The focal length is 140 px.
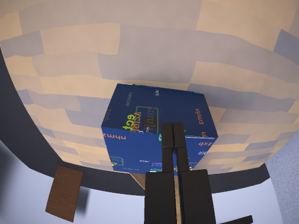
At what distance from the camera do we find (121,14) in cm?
13.2

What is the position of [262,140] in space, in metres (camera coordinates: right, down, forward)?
(0.299, 0.085, 0.298)

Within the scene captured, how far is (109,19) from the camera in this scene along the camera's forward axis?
13.6 cm

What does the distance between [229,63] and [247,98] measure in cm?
8.3

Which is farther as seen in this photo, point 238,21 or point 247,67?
point 247,67

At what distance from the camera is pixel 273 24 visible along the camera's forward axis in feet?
0.364

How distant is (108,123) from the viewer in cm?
14.4

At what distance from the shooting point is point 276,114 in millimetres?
228

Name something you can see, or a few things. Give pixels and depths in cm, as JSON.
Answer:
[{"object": "box", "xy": [144, 120], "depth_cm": 15.2}]

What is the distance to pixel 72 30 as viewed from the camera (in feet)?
0.472

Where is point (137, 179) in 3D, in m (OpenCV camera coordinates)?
(-0.033, 0.170, 0.332)

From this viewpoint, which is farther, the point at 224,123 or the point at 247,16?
the point at 224,123

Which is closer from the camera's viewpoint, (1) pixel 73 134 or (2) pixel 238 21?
(2) pixel 238 21

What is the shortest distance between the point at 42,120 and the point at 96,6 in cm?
29.0

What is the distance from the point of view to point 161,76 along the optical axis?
0.187 metres

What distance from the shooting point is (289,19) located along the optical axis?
0.098 meters

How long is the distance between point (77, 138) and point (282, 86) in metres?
0.449

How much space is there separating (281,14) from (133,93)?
23.5 centimetres
